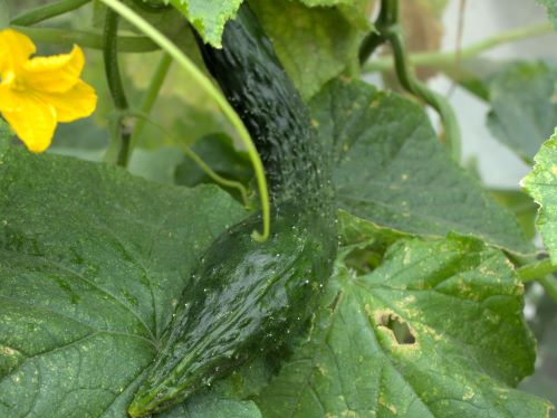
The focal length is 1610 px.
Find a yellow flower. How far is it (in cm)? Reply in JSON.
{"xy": [38, 88], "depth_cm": 70.3}
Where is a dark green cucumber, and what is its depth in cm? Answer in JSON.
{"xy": [240, 263], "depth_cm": 79.0}
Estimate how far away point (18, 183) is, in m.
0.814
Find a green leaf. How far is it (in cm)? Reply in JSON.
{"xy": [86, 363], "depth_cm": 76.0}
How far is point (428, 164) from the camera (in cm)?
101.7
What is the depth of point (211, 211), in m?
0.879
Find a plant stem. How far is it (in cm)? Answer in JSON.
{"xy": [152, 36], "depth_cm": 61.7}
